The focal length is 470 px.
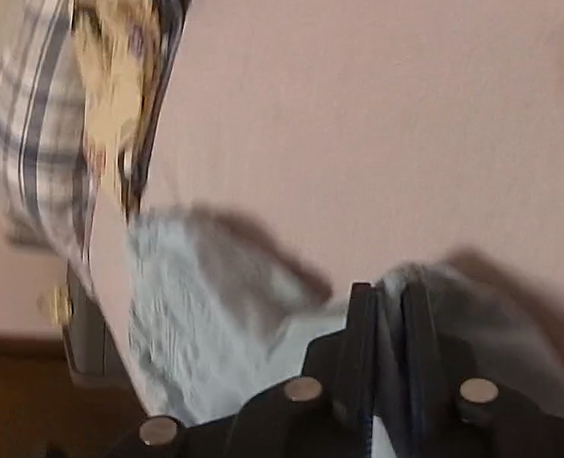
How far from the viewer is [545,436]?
63 millimetres

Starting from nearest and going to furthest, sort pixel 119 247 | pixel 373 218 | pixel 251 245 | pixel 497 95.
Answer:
pixel 497 95, pixel 373 218, pixel 251 245, pixel 119 247

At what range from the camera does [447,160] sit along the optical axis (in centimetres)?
15.2

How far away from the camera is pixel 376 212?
0.595 ft

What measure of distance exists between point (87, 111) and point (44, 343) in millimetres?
1015

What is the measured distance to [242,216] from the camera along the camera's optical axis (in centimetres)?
28.2

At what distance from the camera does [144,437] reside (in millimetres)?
75

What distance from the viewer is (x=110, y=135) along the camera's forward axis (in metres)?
0.530

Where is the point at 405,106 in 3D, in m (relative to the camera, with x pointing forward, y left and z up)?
(0.171, -0.046, 0.047)

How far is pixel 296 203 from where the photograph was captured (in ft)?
0.760

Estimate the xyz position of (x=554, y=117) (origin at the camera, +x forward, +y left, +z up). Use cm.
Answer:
(11.7, -7.8, 3.1)

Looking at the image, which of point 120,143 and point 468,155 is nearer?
point 468,155

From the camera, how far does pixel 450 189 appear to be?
0.150m

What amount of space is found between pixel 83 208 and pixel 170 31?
393 mm

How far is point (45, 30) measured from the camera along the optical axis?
2.074 ft

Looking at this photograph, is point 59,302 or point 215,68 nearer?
point 215,68

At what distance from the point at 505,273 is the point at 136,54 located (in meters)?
0.428

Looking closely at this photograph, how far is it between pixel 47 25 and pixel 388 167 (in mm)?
680

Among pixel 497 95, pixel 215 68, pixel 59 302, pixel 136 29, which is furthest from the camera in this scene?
pixel 59 302

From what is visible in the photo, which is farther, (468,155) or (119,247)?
(119,247)

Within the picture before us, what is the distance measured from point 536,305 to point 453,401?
6.1 centimetres

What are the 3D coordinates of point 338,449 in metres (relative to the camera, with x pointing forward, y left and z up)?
(0.075, -0.008, -0.038)
